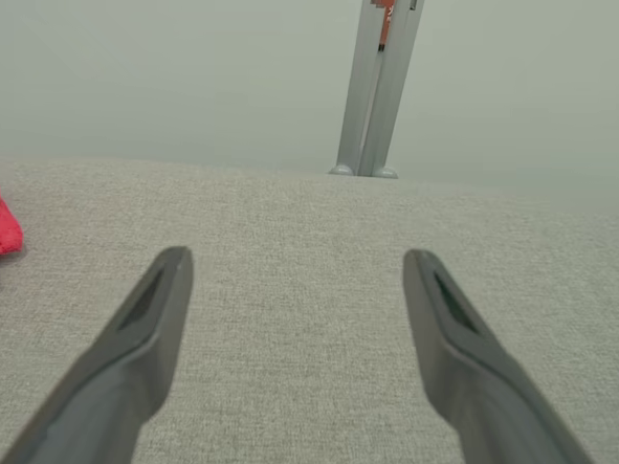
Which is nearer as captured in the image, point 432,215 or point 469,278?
point 469,278

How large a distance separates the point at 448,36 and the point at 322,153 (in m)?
0.233

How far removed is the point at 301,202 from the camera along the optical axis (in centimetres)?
38.6

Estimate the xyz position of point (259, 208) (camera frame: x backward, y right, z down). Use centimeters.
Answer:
(-36.8, -3.6, -1.7)

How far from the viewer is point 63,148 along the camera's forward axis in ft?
2.349

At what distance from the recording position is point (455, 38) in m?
0.697

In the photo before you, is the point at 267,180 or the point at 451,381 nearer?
the point at 451,381

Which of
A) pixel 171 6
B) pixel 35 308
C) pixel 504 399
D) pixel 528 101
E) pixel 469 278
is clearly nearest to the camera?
pixel 504 399

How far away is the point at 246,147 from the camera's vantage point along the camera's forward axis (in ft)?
2.452

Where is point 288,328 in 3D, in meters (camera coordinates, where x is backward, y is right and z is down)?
(-0.264, -0.011, 0.050)

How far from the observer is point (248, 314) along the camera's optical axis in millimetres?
270

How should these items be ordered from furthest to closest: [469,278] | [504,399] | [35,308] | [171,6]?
[171,6]
[469,278]
[35,308]
[504,399]

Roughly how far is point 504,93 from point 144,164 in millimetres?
542

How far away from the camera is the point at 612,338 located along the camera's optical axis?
0.290 metres

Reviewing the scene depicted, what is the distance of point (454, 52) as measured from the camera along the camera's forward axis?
70.8cm

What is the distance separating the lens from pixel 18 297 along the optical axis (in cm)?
26.0

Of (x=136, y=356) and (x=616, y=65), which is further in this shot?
(x=616, y=65)

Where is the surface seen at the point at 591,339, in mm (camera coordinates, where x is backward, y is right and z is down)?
(-287, 155, 59)

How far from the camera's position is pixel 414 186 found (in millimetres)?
438

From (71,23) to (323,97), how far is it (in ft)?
1.122

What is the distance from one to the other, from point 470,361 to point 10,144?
784 millimetres

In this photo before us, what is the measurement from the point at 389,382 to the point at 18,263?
0.707 ft

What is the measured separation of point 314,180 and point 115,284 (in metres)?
0.201
